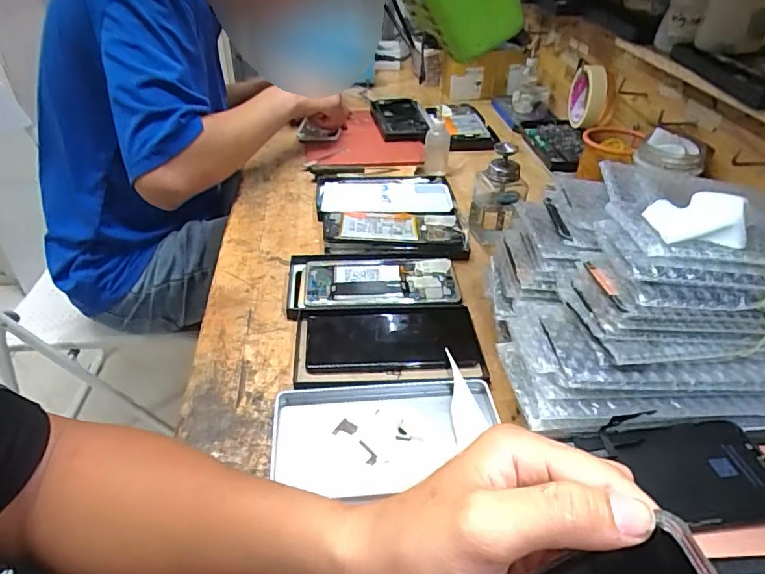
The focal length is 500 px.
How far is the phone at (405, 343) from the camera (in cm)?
49.2
